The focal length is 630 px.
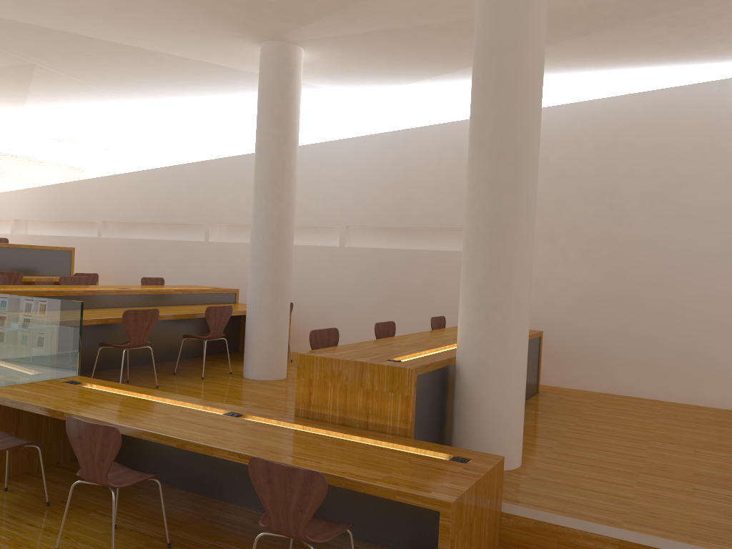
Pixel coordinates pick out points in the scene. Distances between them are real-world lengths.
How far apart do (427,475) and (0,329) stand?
388 cm

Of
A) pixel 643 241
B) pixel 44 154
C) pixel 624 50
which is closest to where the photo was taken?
pixel 624 50

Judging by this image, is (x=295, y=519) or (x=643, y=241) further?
(x=643, y=241)

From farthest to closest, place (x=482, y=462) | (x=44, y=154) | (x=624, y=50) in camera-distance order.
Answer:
(x=44, y=154), (x=624, y=50), (x=482, y=462)

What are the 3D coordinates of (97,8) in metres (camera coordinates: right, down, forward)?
(-2.44, -2.42, 5.76)

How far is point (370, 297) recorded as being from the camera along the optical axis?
768cm

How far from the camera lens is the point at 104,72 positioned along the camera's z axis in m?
7.76

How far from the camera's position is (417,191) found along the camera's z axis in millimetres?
7413

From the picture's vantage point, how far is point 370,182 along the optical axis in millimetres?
7708

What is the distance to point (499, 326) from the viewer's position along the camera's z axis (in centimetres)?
368

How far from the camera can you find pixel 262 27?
5750mm

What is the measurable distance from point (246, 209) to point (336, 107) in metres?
1.84

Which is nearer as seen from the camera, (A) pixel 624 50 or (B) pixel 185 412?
(B) pixel 185 412

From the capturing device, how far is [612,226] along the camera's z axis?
6.41m

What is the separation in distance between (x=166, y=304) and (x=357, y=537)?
4.14 m

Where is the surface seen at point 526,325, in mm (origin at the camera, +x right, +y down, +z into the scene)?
(952, 303, 3761)

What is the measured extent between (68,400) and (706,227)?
18.4 feet

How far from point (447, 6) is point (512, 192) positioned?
2079mm

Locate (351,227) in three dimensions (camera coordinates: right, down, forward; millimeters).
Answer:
(-185, -590, 7984)

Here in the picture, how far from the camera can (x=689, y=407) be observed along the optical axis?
590cm

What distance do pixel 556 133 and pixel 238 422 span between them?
4754 millimetres

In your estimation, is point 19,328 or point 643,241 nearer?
point 19,328

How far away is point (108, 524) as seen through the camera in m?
3.55
